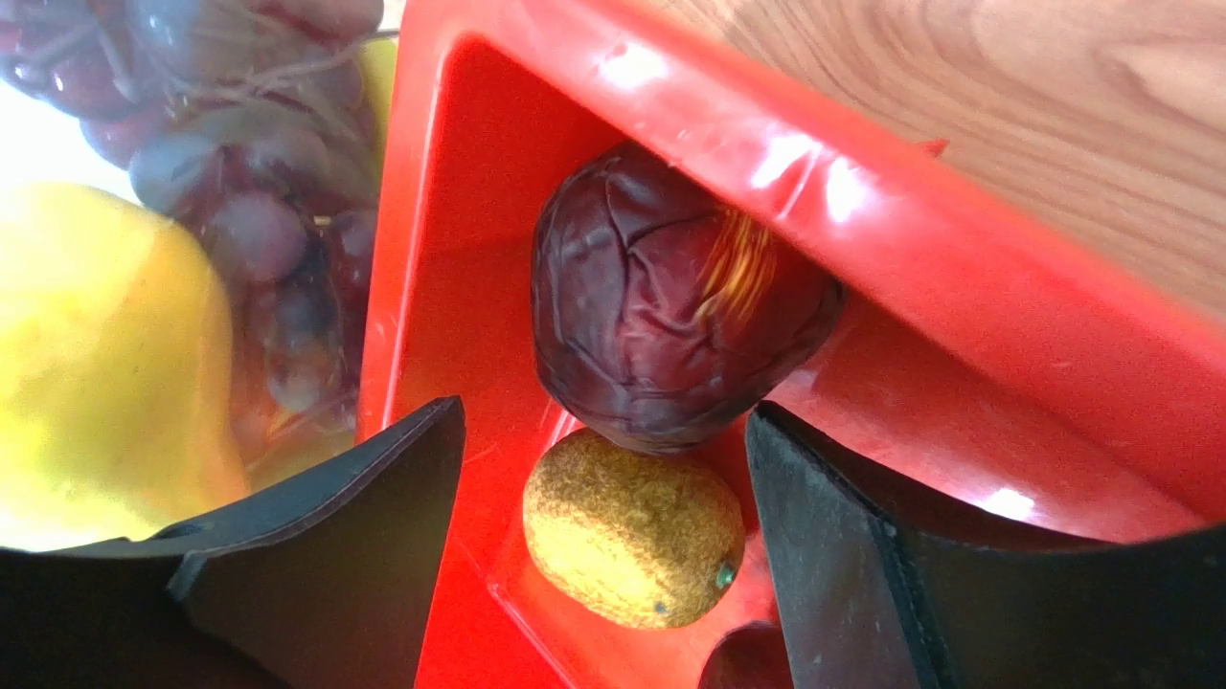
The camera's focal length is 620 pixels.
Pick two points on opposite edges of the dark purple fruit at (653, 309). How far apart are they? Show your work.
Physical size ≈ 5.5 cm
Edge pixels: (537, 225), (767, 392)
Size in the image = sqrt((767 - 537)^2 + (392 - 225)^2) = 284 px
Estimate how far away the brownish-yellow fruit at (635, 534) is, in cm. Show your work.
Physical size ≈ 6.1 cm
Edge pixels: (524, 505), (739, 563)
Size in the image = sqrt((739 - 524)^2 + (563 - 505)^2) = 223 px
Depth = focal length * physical size / size in the image = 620 * 6.1 / 223 = 17.0 cm
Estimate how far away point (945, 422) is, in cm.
14.0
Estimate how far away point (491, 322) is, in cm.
15.0
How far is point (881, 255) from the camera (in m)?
0.068
